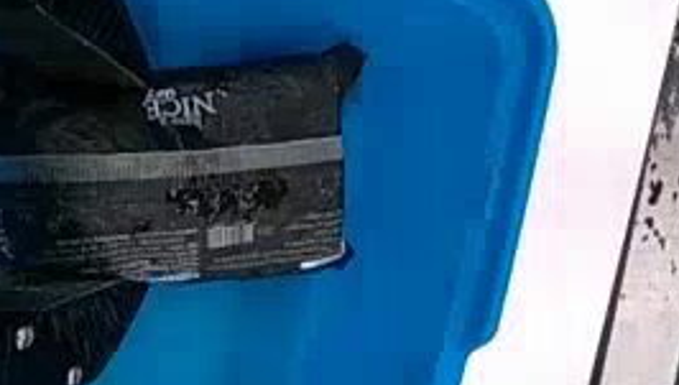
* **point (677, 24) compared to point (425, 345), nearer:** point (425, 345)
* **nearer to lens (point (562, 205) / point (320, 353)):** point (320, 353)
* **point (425, 141) depth from viewpoint (inches):** 8.0
